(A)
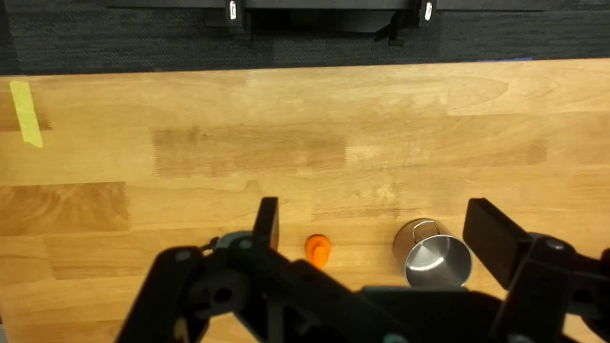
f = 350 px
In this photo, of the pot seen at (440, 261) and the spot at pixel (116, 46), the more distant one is the spot at pixel (116, 46).
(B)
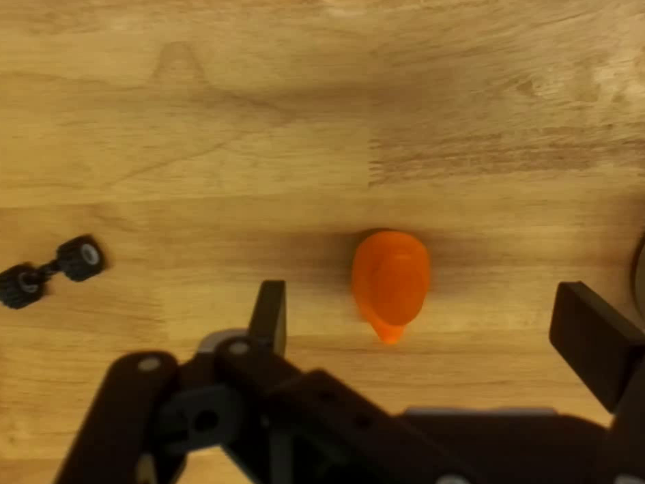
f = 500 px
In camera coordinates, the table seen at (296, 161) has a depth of 24 centimeters.
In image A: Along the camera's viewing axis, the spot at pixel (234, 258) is 11 centimeters out.
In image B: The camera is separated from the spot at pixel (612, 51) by 22 centimeters.
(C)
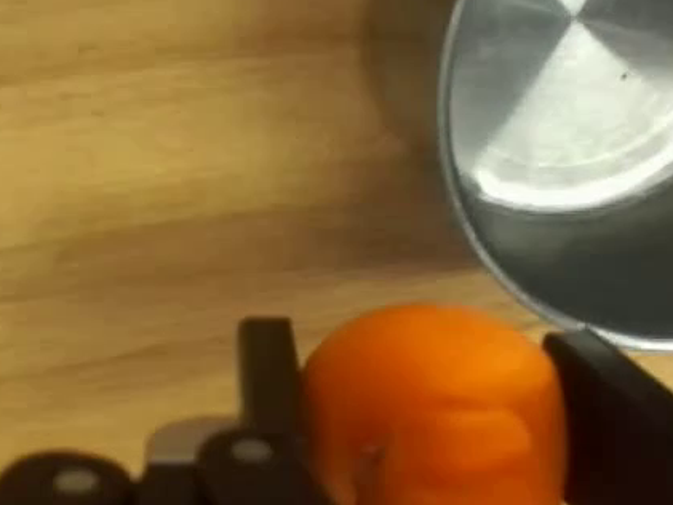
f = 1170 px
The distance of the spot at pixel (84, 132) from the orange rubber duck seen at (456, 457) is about 14 centimeters.
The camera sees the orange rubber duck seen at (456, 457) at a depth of 15 centimeters.
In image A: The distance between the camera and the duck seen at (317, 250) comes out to 51 centimeters.
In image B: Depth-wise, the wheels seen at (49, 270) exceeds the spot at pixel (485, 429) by 16 centimeters.
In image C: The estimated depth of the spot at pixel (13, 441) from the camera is 27 centimeters.
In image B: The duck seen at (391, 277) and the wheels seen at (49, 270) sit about 17 centimeters from each other.
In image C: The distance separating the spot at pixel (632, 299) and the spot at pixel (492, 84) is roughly 6 centimeters.
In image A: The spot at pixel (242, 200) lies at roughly 52 centimeters from the camera.
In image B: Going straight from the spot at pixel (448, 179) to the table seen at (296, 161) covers 7 centimeters.
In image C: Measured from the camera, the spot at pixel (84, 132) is 25 centimeters away.
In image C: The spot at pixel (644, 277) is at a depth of 24 centimeters.
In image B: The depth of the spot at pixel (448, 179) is 24 centimeters.
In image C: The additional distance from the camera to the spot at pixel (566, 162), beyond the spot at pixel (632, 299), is 4 centimeters.
